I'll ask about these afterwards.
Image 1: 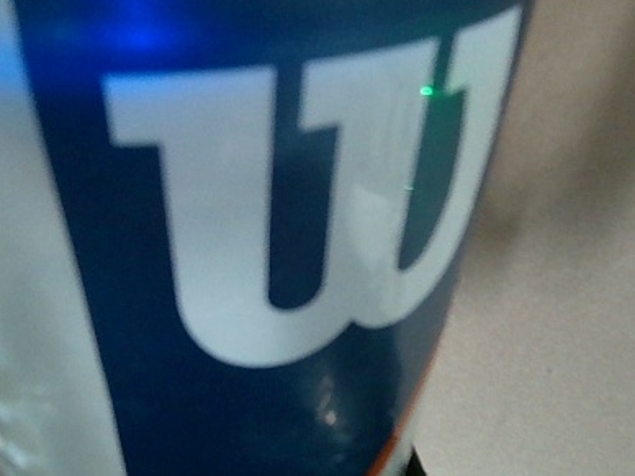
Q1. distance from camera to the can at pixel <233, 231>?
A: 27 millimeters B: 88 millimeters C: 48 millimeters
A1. C

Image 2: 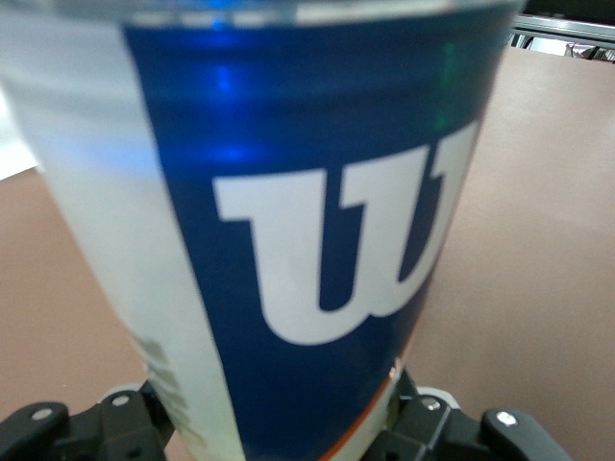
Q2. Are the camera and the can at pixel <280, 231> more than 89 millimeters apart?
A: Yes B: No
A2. B

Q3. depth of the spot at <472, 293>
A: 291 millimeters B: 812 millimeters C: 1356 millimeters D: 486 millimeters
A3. A

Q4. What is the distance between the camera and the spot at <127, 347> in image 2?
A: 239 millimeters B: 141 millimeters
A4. A

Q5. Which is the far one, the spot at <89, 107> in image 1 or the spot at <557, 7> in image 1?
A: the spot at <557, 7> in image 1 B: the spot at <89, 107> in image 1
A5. A

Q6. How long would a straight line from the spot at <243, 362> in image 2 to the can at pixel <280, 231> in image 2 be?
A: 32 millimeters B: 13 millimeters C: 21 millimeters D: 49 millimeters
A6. A

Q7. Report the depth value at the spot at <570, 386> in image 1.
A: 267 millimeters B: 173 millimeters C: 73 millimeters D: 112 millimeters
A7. B

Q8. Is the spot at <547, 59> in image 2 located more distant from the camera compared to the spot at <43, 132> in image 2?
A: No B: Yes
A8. B

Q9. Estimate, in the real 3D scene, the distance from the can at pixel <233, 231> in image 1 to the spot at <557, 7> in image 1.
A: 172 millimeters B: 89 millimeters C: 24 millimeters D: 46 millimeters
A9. B

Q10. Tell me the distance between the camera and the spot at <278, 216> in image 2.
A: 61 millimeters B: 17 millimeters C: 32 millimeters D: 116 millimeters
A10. A

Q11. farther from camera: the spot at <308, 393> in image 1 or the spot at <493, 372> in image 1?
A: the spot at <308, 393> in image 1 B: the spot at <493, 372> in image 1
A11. B

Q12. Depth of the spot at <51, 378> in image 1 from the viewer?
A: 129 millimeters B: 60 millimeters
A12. B

